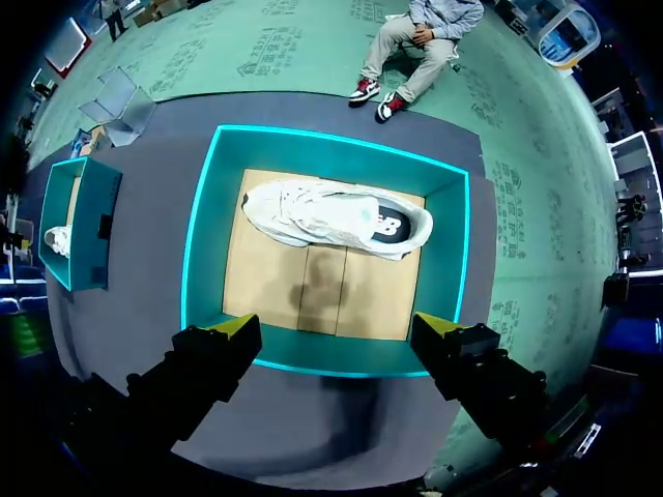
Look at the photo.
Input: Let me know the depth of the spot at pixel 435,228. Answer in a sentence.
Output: The spot at pixel 435,228 appears at a camera distance of 35.2 cm.
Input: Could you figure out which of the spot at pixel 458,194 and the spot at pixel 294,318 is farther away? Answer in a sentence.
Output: Comparing how far the spot at pixel 458,194 and the spot at pixel 294,318 are from the camera, the farther is the spot at pixel 294,318.
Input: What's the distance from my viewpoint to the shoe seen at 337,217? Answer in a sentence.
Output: In camera coordinates, the shoe seen at 337,217 has a depth of 29.6 cm.
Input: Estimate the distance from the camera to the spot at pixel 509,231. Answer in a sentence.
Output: The camera's distance to the spot at pixel 509,231 comes out to 133.2 cm.
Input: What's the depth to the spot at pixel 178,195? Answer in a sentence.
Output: Judging by eye, the spot at pixel 178,195 is 36.5 cm from the camera.
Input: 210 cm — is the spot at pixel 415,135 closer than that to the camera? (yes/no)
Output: Yes
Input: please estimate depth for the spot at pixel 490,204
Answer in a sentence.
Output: Relative to the camera, the spot at pixel 490,204 sits at a depth of 44.1 cm.
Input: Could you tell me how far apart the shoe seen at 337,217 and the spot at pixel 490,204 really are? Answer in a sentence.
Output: As the crow flies, the shoe seen at 337,217 to the spot at pixel 490,204 is 41.0 cm.
